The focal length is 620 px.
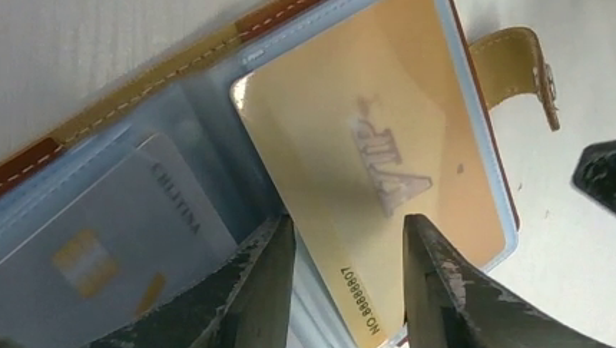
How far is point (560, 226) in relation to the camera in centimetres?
22.5

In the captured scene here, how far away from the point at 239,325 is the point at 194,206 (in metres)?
0.05

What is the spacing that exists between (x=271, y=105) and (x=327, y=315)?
0.06 metres

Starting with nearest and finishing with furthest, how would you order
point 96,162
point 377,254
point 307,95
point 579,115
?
point 96,162 → point 307,95 → point 377,254 → point 579,115

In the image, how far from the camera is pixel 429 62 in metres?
0.15

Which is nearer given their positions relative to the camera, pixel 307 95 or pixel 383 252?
pixel 307 95

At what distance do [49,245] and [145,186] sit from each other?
2.0 centimetres

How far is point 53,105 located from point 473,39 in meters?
0.12

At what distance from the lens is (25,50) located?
0.12 m

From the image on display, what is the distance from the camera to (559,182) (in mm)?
218

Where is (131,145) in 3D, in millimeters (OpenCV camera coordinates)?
(-34, -6, 120)

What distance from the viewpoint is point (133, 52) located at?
12.7 centimetres

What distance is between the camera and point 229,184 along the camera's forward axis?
0.14m

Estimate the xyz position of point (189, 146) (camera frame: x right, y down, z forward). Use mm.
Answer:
(-24, -6, 129)

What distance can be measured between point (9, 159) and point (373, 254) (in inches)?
3.33

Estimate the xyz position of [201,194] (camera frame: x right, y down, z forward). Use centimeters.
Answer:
(-2.2, 0.4, 12.9)

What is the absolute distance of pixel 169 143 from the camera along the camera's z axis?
12.5 cm

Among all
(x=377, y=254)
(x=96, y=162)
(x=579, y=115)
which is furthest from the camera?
(x=579, y=115)

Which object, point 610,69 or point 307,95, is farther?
point 610,69

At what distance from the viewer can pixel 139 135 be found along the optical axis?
12.2 cm

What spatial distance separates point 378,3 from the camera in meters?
0.14

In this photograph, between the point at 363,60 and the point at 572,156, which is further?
the point at 572,156
